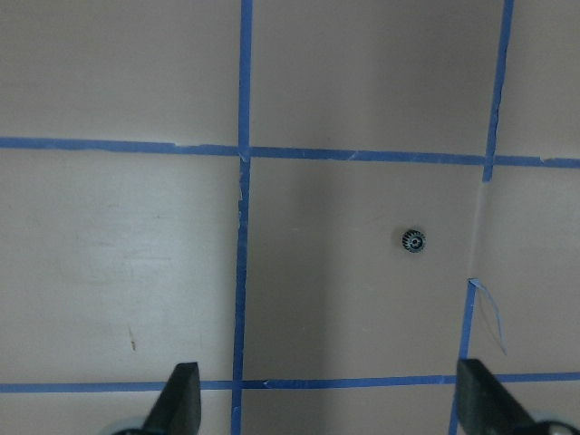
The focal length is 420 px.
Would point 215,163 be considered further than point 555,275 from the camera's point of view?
No

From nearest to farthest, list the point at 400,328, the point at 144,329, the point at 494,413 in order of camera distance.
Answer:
the point at 494,413 → the point at 144,329 → the point at 400,328

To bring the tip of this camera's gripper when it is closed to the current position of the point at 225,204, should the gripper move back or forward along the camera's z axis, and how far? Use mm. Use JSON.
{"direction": "forward", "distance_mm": 240}

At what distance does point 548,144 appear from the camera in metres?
0.423

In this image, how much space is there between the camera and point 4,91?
363mm

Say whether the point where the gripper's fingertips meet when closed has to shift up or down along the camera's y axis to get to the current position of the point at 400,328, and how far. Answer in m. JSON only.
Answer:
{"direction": "down", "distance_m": 0.058}

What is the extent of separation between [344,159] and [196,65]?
16.1cm

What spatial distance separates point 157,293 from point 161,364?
2.97 inches

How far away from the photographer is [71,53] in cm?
36.4

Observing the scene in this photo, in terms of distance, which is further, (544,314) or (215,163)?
(544,314)

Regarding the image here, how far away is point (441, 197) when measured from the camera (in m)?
0.421

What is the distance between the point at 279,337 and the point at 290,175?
16.6cm

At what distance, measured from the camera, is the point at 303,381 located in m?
0.441

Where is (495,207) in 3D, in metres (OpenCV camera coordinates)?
(0.207, -0.011, 0.429)

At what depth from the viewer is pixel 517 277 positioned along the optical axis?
1.462ft

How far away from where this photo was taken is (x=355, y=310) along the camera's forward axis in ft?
1.422

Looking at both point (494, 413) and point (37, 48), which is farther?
point (37, 48)

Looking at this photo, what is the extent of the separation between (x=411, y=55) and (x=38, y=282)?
0.410 meters

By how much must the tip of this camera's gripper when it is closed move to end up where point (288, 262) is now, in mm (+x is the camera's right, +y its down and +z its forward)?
(-16, -15, 257)

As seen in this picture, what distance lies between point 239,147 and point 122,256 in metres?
0.151

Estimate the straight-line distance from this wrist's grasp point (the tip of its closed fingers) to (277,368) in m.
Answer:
0.293

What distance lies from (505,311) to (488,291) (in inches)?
1.23

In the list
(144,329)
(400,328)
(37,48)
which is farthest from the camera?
(400,328)

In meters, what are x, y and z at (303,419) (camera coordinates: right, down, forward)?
(0.011, 0.214, 0.449)

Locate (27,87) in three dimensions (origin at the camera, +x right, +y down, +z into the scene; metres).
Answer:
(-0.231, -0.115, 0.365)

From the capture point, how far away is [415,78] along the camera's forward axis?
1.304 feet

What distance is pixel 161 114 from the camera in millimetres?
380
